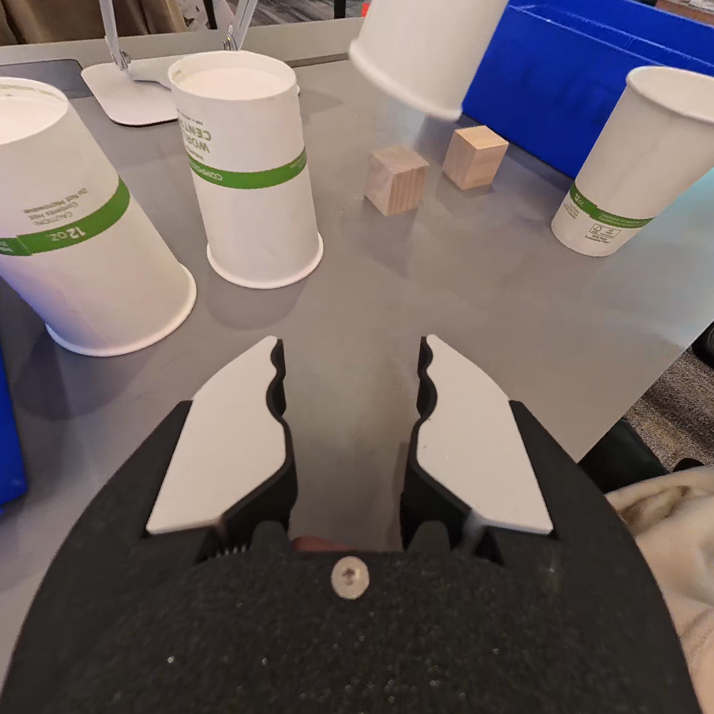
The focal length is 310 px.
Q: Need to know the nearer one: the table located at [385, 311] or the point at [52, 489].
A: the point at [52, 489]
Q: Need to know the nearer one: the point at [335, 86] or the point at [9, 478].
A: the point at [9, 478]
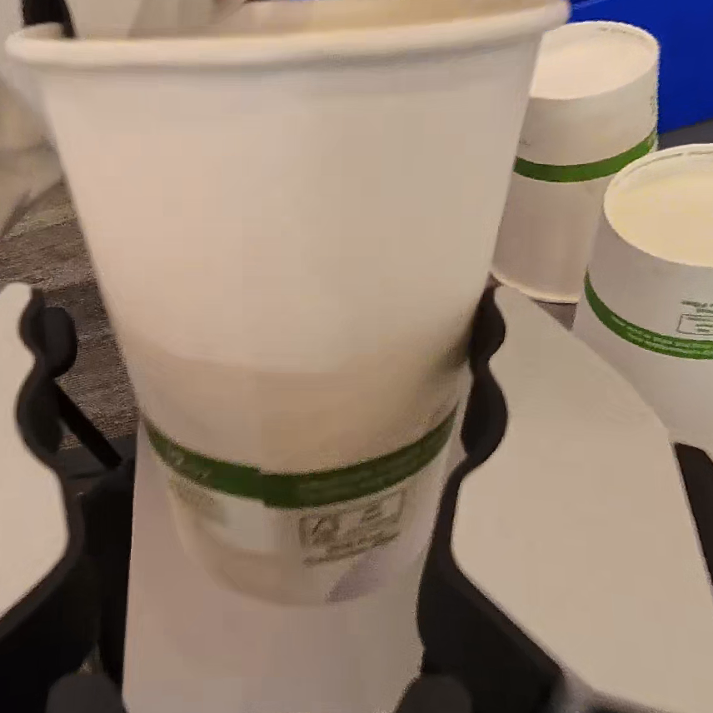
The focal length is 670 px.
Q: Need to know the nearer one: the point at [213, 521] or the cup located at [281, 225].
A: the cup located at [281, 225]
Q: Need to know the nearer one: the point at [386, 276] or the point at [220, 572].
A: the point at [386, 276]
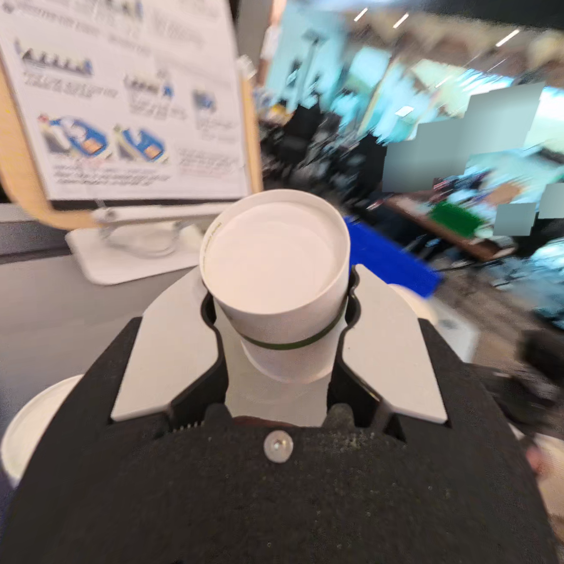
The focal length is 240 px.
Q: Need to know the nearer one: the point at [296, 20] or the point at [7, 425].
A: the point at [7, 425]
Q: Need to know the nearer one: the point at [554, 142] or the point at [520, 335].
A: the point at [520, 335]
